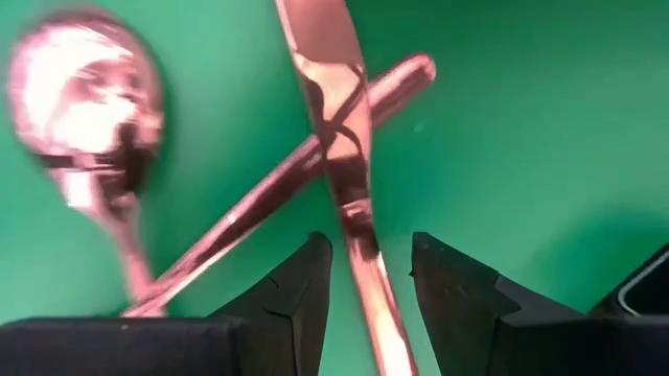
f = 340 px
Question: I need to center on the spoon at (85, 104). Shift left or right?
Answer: Pretty sure it's left.

